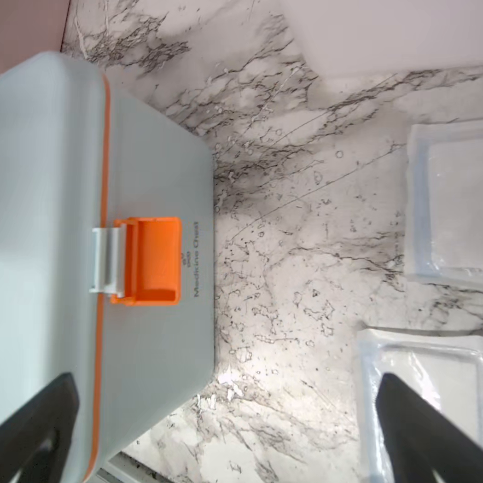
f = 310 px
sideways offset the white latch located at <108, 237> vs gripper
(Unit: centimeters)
left: 6.5 cm
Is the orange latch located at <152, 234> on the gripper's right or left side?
left
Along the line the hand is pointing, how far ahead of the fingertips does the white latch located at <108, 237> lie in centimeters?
~8.0 cm
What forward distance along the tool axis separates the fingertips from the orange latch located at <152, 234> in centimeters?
~8.7 cm
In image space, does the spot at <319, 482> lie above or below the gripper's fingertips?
below
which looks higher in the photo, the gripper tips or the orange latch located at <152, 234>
the orange latch located at <152, 234>
